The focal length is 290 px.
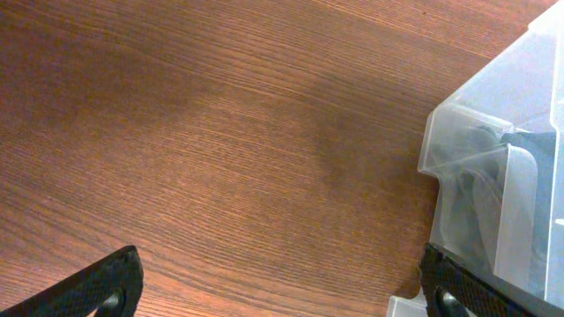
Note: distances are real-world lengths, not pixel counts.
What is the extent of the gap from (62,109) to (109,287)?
0.671 feet

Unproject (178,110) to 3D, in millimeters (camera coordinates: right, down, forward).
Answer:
(-85, -40, 232)

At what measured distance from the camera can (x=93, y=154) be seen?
217mm

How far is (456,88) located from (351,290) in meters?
0.205

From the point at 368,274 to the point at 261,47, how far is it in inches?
8.23

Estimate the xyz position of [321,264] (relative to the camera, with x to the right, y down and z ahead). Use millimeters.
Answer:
(29, 80, 217)

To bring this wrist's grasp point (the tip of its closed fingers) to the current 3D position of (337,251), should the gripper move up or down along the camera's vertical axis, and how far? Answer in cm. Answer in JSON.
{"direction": "down", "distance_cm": 3.7}

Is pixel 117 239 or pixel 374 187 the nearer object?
pixel 117 239

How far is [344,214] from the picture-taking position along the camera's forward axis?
0.228 metres

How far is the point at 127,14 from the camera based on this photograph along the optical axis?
246 millimetres

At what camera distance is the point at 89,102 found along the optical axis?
0.225 metres

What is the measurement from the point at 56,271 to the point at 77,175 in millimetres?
68

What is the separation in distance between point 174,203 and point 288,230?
0.088 meters

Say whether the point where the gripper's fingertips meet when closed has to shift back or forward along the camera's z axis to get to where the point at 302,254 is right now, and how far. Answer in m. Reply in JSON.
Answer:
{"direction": "forward", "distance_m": 0.122}

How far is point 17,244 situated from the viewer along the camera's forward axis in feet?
0.649

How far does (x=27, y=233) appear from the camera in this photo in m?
0.200

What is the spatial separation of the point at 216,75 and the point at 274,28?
7.0cm

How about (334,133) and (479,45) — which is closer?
(334,133)

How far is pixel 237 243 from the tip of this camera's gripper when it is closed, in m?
0.127

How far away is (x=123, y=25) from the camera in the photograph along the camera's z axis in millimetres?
243

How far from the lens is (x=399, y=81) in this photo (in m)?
0.260

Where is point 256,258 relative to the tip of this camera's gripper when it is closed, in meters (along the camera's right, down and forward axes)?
(-0.018, 0.040, 0.118)

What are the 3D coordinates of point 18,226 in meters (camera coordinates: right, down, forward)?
(-0.187, 0.048, 0.200)

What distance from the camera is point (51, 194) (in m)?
0.207

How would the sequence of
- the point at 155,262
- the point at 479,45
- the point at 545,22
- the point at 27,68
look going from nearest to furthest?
the point at 545,22 < the point at 155,262 < the point at 27,68 < the point at 479,45

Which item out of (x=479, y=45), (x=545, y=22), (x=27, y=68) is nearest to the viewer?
(x=545, y=22)

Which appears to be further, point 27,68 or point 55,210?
point 27,68
